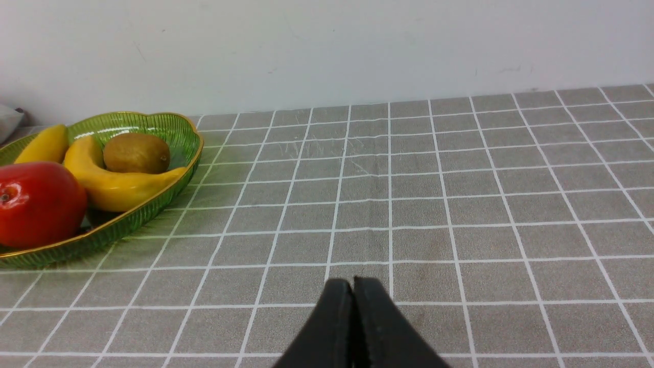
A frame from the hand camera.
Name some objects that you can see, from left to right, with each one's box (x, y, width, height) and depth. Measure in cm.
- green bowl: [0, 112, 203, 156], 50.9 cm
- red apple: [0, 162, 87, 86], 37.5 cm
- yellow banana: [14, 125, 54, 39], 49.8 cm
- yellow banana: [63, 135, 122, 77], 42.6 cm
- brown kiwi: [103, 133, 67, 41], 46.3 cm

